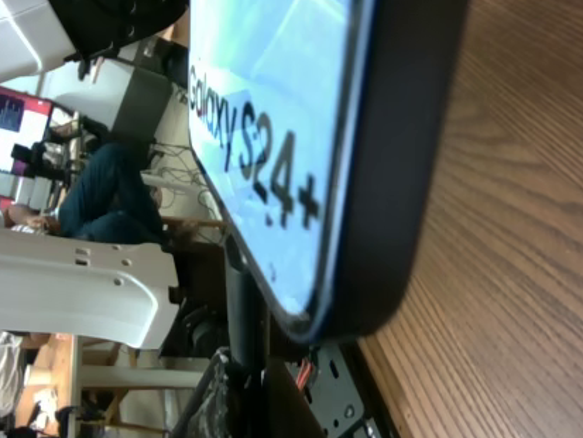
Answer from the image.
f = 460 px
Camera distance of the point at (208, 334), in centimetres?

33.7

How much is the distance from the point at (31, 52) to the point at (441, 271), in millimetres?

294

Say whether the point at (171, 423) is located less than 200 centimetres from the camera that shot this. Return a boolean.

False

